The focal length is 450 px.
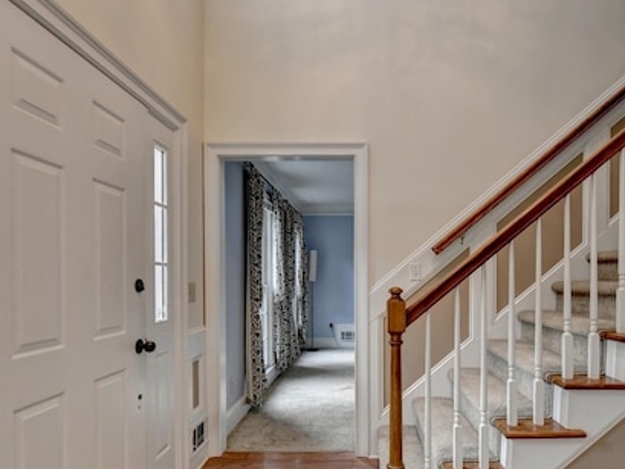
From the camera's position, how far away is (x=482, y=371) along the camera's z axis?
1.76 meters

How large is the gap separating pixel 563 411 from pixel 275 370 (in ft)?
11.8

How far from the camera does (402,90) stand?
2.91 metres

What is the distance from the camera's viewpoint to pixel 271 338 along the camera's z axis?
490cm

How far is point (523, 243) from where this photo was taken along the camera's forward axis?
2807 mm

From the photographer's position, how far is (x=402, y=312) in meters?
1.74

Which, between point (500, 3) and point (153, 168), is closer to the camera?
point (153, 168)

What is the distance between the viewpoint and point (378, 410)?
9.03ft

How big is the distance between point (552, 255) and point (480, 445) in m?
1.51

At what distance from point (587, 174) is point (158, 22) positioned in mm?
2115

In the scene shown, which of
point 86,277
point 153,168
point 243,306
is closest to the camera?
point 86,277

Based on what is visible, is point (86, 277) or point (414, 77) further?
point (414, 77)

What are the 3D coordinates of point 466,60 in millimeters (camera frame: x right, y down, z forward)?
(965, -1077, 2908)

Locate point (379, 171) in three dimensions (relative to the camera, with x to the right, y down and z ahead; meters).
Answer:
(0.42, -0.38, 2.88)

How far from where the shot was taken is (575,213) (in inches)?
112

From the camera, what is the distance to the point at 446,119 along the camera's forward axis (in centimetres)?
289

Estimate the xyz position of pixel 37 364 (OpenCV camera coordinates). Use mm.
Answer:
(-882, 420, 1442)

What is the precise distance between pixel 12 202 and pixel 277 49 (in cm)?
204

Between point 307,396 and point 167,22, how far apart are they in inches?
132

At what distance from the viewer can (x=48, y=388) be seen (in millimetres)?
1483

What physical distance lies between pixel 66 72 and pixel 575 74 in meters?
2.82

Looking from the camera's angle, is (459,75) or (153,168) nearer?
(153,168)

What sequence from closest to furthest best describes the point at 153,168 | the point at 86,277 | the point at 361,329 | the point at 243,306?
the point at 86,277
the point at 153,168
the point at 361,329
the point at 243,306
